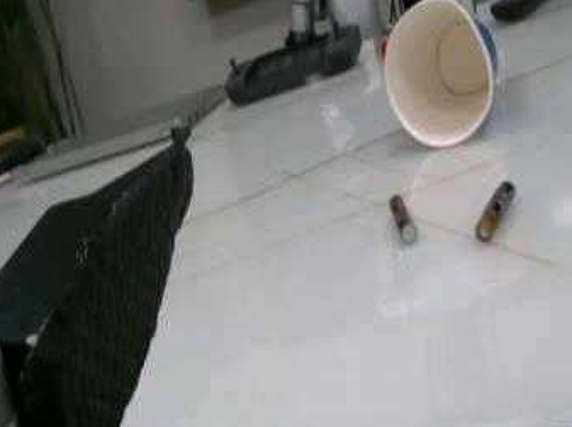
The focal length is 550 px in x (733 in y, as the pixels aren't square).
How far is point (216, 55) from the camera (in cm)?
282.2
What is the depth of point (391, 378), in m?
0.248
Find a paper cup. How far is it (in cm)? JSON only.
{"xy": [440, 70], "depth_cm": 46.6}
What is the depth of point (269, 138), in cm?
64.6
